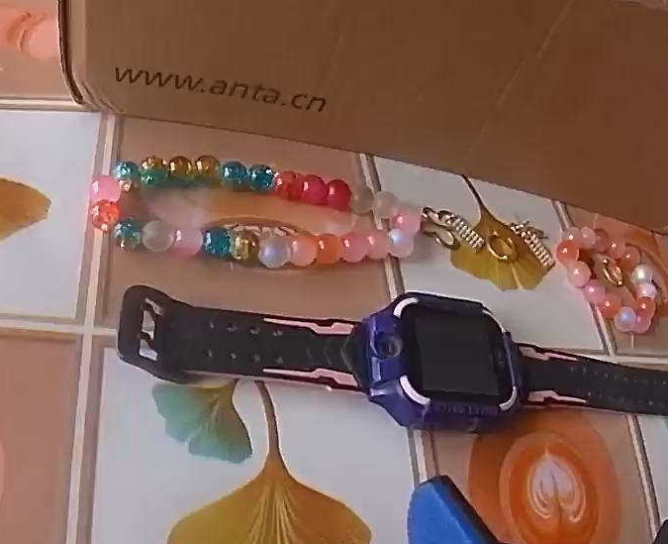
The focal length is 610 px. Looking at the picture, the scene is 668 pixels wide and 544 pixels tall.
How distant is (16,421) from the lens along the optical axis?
14.9 centimetres

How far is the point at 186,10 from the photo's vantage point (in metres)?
0.189

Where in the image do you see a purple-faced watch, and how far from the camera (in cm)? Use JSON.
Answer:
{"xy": [433, 356], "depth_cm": 18.8}

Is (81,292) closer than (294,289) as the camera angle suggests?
Yes

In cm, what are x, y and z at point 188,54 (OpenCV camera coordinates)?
(-4.9, -7.9, 20.5)

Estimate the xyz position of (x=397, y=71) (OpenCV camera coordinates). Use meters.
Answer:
(0.026, -0.073, 0.218)

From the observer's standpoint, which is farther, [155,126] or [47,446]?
[155,126]

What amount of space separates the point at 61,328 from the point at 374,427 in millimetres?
102

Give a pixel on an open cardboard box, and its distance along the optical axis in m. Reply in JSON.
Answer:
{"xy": [354, 29], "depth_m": 0.201}

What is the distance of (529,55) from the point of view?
8.32 inches

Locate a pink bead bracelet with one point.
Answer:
[612, 272]

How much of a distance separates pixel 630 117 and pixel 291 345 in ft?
0.580

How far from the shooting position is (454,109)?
23.5 centimetres

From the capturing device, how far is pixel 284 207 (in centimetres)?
22.4

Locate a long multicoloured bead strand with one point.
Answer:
[235, 243]

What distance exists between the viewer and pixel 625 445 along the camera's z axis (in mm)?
217

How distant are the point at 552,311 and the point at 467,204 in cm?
5.8

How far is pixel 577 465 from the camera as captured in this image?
203 mm

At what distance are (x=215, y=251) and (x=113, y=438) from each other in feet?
0.234

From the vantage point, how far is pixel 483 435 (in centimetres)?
19.7

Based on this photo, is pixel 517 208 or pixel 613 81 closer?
pixel 613 81
